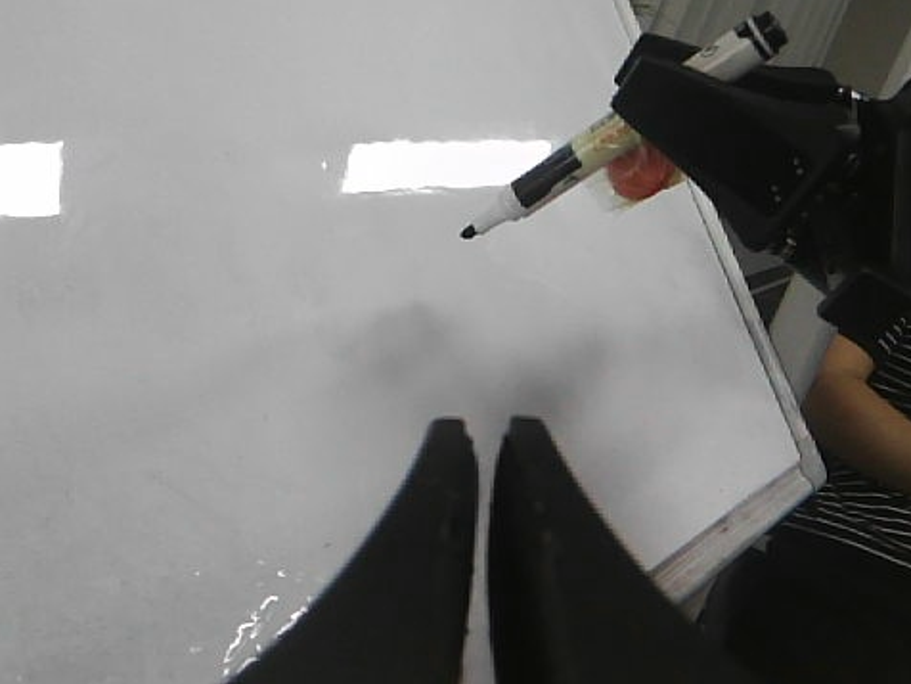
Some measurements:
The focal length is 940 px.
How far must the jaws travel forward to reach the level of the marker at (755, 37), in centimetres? 21.2 cm.
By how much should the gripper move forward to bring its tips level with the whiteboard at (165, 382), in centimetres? 15.9 cm.
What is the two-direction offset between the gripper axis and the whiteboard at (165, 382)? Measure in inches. 3.8 in to the left / 3.0 in down.
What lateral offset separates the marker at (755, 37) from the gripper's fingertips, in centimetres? 9.0 cm to the right.
